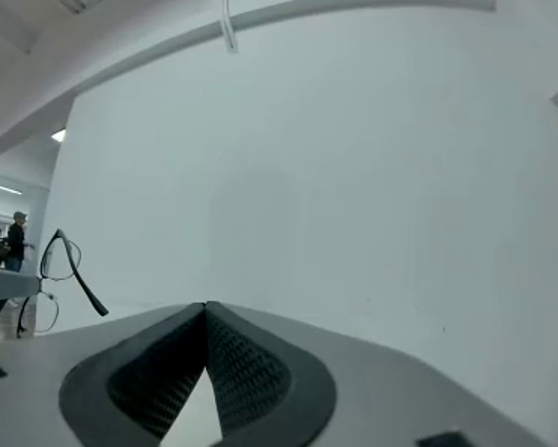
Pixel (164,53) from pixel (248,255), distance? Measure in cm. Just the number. 100.1
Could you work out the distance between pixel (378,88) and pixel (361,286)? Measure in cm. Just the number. 57.7
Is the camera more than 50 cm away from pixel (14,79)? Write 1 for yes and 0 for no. 1
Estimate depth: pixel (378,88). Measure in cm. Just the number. 64.7
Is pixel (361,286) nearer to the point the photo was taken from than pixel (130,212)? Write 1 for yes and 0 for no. 1
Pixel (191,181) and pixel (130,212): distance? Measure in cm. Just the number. 26.9
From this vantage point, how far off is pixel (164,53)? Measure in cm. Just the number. 79.1
